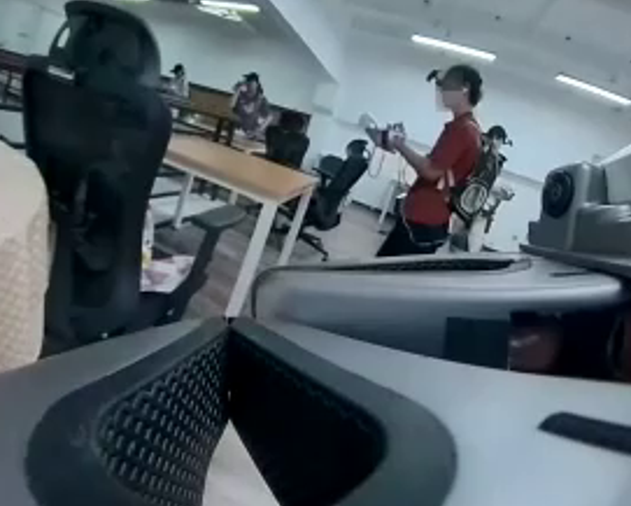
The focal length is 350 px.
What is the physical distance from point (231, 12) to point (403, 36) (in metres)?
2.80

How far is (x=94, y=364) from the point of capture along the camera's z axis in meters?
0.07

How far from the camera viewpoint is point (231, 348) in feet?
0.35

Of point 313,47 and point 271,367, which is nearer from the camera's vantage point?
point 271,367

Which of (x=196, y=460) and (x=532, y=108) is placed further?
(x=532, y=108)

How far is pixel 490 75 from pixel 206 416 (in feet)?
20.39

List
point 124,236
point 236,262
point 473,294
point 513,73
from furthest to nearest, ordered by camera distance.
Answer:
1. point 513,73
2. point 236,262
3. point 124,236
4. point 473,294

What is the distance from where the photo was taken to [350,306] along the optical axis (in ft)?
0.33

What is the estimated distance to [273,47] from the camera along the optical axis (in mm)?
4916

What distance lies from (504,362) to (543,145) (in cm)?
643.5

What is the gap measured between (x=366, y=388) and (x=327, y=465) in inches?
0.92

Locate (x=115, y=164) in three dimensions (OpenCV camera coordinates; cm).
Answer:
(-41.6, -17.0, 64.1)

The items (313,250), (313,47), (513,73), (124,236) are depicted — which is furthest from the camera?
(513,73)

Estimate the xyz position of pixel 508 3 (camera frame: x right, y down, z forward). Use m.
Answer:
(2.626, -2.860, 3.589)

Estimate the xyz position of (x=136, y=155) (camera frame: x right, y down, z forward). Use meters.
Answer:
(-0.345, -0.178, 0.602)

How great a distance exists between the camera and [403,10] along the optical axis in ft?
14.82

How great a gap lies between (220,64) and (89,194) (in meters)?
5.26

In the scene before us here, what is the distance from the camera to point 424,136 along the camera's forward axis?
543.9cm

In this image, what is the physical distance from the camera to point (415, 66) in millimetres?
5168

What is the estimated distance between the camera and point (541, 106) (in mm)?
5018

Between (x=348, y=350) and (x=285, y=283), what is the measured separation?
29 mm

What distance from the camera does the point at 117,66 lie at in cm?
55.9

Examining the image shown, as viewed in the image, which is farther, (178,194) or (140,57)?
(178,194)
